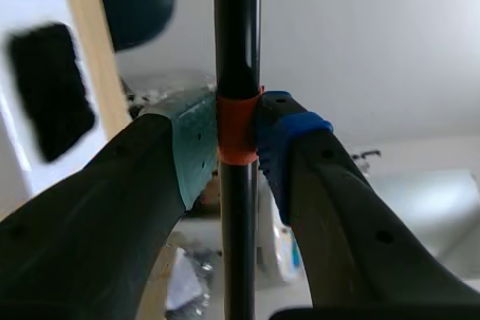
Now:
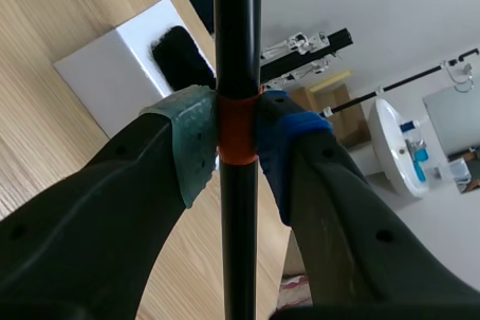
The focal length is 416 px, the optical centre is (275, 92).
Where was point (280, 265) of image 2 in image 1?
out of view
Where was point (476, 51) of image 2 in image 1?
[377, 152]
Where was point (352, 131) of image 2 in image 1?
hidden
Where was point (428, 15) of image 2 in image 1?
[343, 106]
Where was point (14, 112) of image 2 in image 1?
out of view
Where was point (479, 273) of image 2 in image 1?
out of view
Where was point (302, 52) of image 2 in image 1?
hidden
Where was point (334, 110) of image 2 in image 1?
hidden
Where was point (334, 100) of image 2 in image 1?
hidden
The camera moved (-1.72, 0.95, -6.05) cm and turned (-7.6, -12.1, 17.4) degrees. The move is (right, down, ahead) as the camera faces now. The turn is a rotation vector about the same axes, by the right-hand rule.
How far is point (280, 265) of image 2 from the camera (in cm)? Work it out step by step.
In image 1: out of view, so can't triangulate
Depth ≈ 58.7 cm
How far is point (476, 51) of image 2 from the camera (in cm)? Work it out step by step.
In image 1: (377, 152)
Lens distortion: small
Without the rotation = (377, 152) rotated by (7.6, 12.1, -17.4) degrees = (481, 50)
Parallax in x = 481 - 476 = 5 px, too small to triangulate
Depth ≈ 179.2 cm
